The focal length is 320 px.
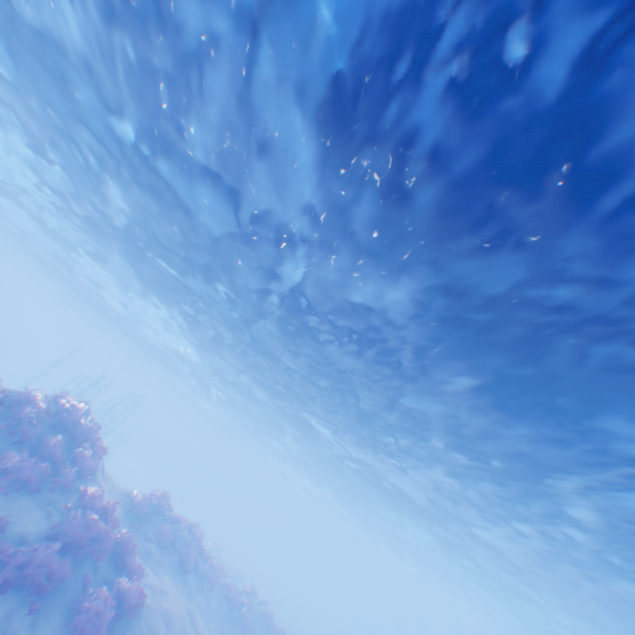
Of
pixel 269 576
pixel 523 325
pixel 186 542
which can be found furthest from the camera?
pixel 269 576

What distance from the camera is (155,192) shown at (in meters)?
14.3

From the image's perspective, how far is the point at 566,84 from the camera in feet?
17.4

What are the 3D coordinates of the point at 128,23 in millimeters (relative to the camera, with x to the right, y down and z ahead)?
(-5297, -8245, 8898)

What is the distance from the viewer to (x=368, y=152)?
7859mm

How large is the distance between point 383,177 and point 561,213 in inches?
156

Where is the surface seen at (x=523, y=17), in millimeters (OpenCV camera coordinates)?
(3260, -4752, 5027)

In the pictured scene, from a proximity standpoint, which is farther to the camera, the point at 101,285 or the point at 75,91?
the point at 101,285

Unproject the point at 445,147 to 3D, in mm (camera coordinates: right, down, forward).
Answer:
(2785, -3689, 6883)

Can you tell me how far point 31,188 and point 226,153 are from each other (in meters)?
21.4

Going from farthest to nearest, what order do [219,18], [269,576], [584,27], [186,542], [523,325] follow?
[269,576], [186,542], [523,325], [219,18], [584,27]

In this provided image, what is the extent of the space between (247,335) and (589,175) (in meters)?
17.7

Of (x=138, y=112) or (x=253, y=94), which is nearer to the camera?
(x=253, y=94)

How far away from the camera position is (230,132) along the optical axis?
9680mm

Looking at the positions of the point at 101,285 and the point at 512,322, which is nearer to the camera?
the point at 512,322

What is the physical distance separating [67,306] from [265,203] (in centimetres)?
5764

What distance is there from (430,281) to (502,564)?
2884cm

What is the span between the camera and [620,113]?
5.20 m

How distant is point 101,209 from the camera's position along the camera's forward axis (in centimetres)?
1867

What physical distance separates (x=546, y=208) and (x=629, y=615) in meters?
28.0

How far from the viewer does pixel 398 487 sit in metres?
26.1

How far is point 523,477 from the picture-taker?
48.2 feet

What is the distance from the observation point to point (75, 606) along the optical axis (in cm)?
959
